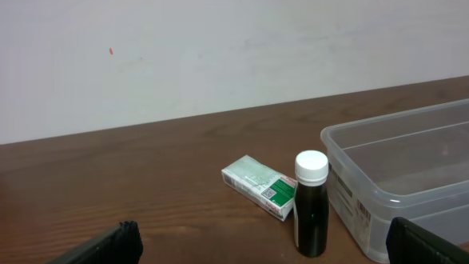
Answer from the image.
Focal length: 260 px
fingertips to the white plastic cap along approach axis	13 centimetres.
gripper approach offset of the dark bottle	12 centimetres.
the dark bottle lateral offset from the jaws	5 centimetres to the right.
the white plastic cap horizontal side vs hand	Right.
